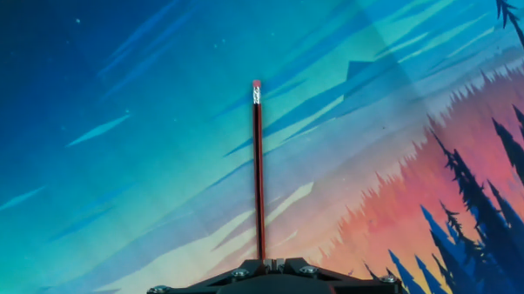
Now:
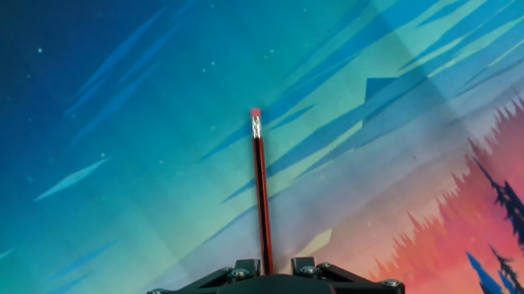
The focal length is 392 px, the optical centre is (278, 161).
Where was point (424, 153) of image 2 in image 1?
[391, 124]
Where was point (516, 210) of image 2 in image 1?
[462, 173]
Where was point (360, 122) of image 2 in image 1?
[342, 96]
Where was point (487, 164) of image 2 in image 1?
[441, 136]
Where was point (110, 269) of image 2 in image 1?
[127, 207]
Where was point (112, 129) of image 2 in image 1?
[136, 90]
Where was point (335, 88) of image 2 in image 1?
[323, 67]
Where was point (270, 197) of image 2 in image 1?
[264, 154]
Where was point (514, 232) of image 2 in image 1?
[460, 191]
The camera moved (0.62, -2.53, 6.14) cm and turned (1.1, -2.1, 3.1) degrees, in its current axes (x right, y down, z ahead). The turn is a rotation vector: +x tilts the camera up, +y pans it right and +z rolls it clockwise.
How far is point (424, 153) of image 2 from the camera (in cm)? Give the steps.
Match in image 1: (391, 124)
Lens distortion: small
Without the rotation = (391, 124) rotated by (-1.1, 2.1, -3.1) degrees = (405, 125)
Parallax in y = 125 − 153 = -28 px
Pixels from centre = 125 − 161 = -36 px
Depth = (focal length × move down − pixels from centre × move ahead) ÷ parallax = (392 × (-2.53) − (-36) × 6.14) ÷ (-28) = (-991.76 − (-221.04)) ÷ (-28) = -770.72 ÷ (-28) = 27.5 cm
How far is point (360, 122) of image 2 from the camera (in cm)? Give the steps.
Match in image 1: (342, 96)
Lens distortion: small
Without the rotation = (342, 96) rotated by (-1.1, 2.1, -3.1) degrees = (353, 100)
Parallax in y = 100 − 122 = -22 px
Pixels from centre = 100 − 161 = -61 px
Depth = (focal length × move down − pixels from centre × move ahead) ÷ parallax = (392 × (-2.53) − (-61) × 6.14) ÷ (-22) = (-991.76 − (-374.54)) ÷ (-22) = -617.22 ÷ (-22) = 28.1 cm
